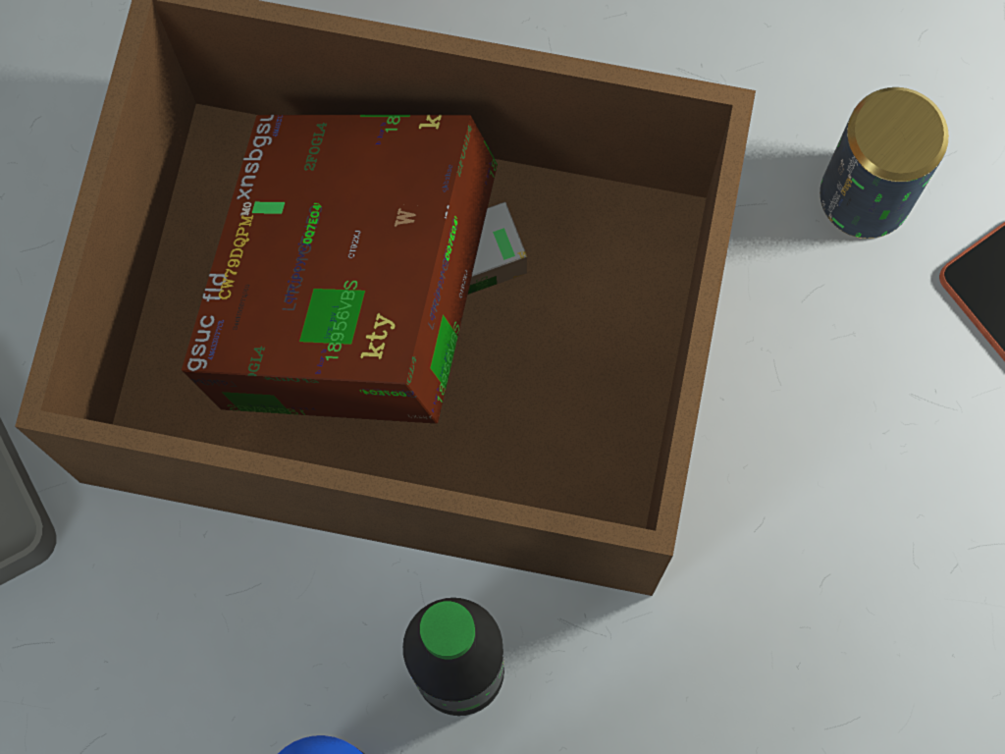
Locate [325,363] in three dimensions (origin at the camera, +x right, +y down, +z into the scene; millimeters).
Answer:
(-111, -8, 1150)

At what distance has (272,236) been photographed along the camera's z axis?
120.7cm

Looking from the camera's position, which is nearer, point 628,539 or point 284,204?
point 628,539

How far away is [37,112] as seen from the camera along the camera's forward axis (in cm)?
133.5

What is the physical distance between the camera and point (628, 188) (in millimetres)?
1314

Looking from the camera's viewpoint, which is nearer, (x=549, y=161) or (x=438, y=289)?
(x=438, y=289)

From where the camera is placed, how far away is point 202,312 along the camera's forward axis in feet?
3.925

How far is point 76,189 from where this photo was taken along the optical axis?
132.0 centimetres

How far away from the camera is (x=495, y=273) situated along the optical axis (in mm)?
1271

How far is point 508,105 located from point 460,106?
37mm

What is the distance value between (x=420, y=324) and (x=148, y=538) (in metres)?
0.264

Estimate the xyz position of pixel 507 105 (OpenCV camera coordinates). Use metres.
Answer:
(0.004, -0.180, 1.222)

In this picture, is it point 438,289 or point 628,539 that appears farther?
point 438,289

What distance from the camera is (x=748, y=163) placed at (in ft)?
4.336

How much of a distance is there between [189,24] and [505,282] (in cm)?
28.1

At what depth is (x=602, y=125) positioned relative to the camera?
1.222 m

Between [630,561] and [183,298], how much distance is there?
0.386 m

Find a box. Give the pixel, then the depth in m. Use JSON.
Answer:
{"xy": [343, 267], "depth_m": 1.179}
